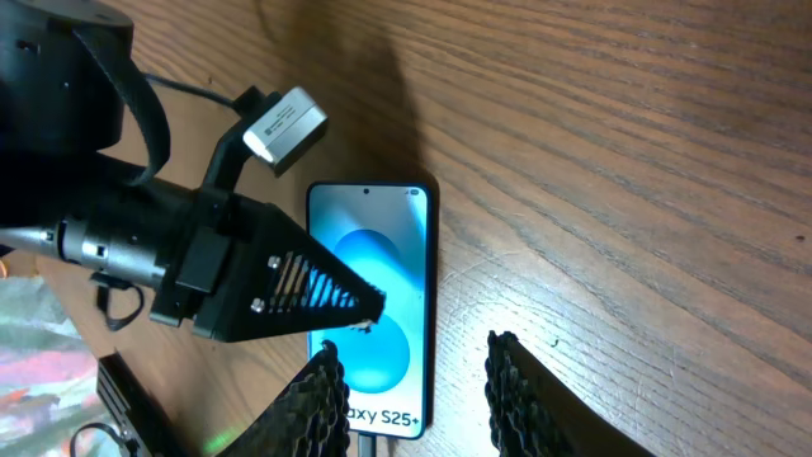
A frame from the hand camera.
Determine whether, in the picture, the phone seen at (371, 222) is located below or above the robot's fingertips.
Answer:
above
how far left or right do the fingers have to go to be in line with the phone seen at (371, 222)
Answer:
2.0 cm to the left
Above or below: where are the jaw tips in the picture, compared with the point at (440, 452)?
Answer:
above
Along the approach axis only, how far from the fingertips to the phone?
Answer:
~15.7 cm
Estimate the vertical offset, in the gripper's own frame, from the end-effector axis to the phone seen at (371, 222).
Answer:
3.1 cm down
